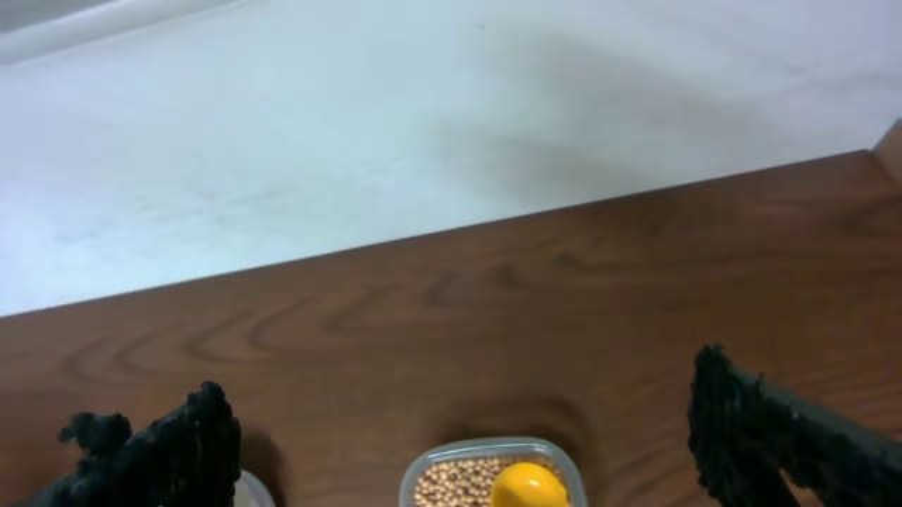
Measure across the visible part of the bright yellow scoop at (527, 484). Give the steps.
Physical size ≈ 6.2 cm
Edges: (493, 484), (563, 484)
Size in pixels = 563 − 493 = 70 px
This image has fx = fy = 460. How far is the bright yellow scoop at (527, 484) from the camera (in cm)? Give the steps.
Depth = focal length × physical size ÷ size in pixels = 460 × 6.2 ÷ 70 = 40.7 cm
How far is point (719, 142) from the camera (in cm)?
53.7
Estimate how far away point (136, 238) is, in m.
0.560
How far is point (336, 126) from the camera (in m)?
0.445
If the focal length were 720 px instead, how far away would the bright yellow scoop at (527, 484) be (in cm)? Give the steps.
Depth = focal length × physical size ÷ size in pixels = 720 × 6.2 ÷ 70 = 63.8 cm
